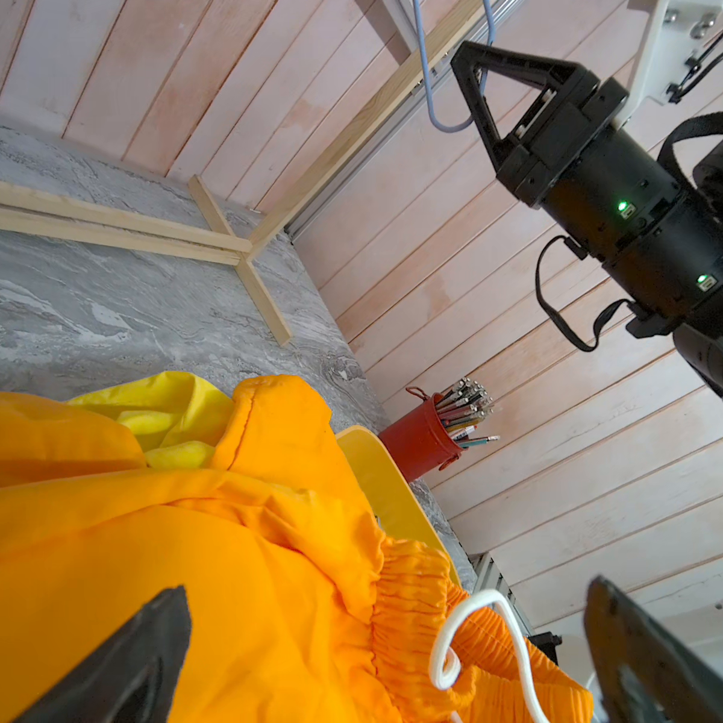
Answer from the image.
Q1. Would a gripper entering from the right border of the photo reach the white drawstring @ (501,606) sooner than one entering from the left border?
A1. yes

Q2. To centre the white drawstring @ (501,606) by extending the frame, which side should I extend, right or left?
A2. right

